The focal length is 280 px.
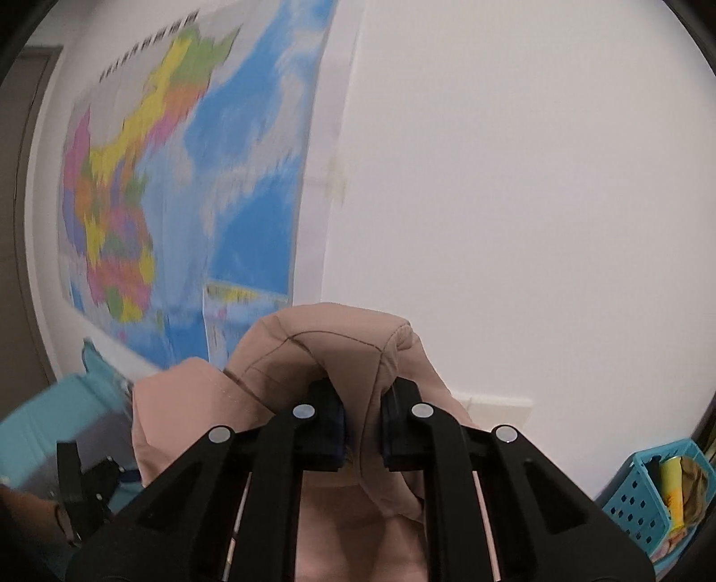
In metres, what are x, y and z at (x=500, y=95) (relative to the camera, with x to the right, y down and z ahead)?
(0.137, -0.193, 0.188)

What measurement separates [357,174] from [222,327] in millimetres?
247

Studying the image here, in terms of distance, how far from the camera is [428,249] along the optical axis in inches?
9.69

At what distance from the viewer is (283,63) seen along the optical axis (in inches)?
8.67

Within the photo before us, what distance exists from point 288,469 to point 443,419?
4.5 cm

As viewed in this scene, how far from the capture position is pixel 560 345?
234mm

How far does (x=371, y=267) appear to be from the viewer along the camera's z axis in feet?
0.865

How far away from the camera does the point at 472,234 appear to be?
0.233 m

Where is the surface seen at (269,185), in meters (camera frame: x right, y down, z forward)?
(-0.093, -0.116, 0.264)

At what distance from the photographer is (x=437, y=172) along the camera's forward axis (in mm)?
226

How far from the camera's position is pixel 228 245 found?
0.294 m

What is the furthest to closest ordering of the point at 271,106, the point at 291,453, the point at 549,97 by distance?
the point at 271,106 → the point at 549,97 → the point at 291,453

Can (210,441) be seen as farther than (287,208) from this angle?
No

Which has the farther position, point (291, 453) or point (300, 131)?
point (300, 131)

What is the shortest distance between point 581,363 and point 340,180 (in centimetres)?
32.5

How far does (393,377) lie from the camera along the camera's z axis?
0.303 ft

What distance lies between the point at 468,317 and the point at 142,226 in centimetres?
46.5

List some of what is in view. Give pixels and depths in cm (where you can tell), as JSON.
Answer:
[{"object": "colourful wall map", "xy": [179, 179], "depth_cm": 28.7}, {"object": "blue basket", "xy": [645, 497]}, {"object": "dusty-pink soft garment", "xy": [340, 349], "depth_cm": 9.4}]
